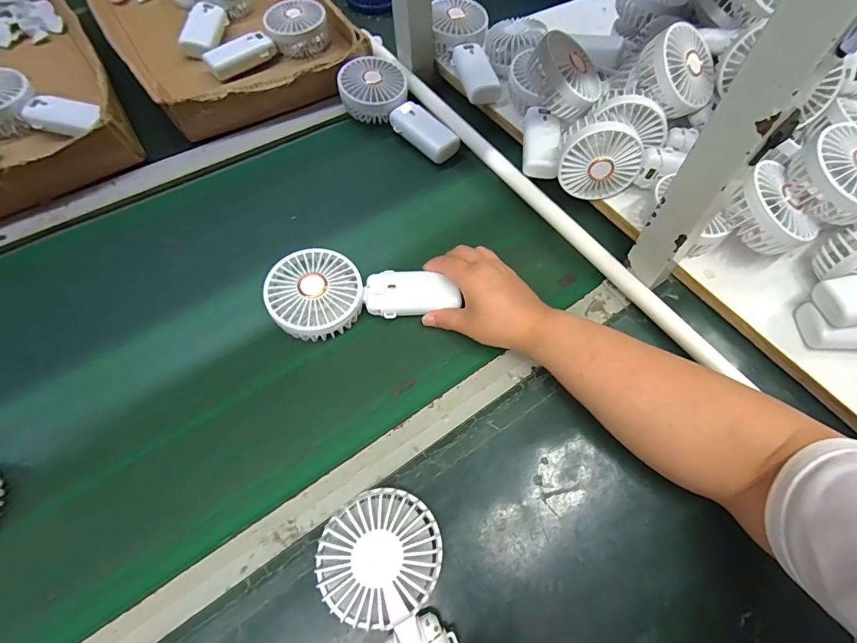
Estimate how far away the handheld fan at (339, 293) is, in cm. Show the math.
Edges: (271, 318), (446, 277)
Physical size ~ 17.9 cm
Size in the image = sqrt((446 - 271)**2 + (318 - 277)**2) = 180 px
Focal length ~ 430 px
Distance = focal length * physical size / size in the image = 430 * 17.9 / 180 = 42.8 cm
